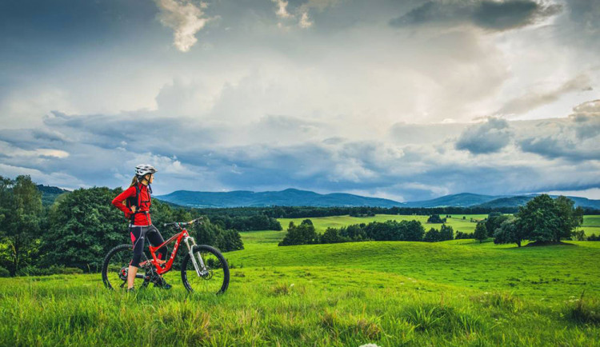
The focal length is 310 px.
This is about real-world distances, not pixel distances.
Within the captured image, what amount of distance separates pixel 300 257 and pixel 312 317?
62.3 meters

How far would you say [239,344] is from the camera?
361 cm

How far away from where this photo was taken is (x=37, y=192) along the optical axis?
6062 centimetres

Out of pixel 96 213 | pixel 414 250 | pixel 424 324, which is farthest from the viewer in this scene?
pixel 414 250

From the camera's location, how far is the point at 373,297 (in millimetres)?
7125

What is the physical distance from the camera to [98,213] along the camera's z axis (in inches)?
1510

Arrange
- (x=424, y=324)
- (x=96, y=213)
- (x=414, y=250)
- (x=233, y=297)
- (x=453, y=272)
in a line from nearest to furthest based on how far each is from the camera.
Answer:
(x=424, y=324) < (x=233, y=297) < (x=96, y=213) < (x=453, y=272) < (x=414, y=250)

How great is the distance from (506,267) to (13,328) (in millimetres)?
63714

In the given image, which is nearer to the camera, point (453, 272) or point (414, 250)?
point (453, 272)

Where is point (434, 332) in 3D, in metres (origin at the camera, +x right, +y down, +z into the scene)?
(1.87, 2.22, 4.28)

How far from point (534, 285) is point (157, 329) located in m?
46.6

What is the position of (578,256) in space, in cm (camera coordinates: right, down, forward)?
(5526, 1646, 6084)

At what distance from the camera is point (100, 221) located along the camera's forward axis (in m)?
39.0

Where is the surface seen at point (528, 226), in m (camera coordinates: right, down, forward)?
(56.57, 13.18, 75.81)

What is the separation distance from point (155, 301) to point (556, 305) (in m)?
8.44

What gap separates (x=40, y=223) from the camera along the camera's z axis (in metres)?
53.9

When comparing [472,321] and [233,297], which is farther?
[233,297]

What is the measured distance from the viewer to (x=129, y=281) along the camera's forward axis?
7984 mm

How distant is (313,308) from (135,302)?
3.17m

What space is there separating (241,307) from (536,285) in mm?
44935

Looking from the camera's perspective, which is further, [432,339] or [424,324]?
[424,324]

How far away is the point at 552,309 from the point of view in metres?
6.14

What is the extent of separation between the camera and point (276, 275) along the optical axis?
30781 millimetres
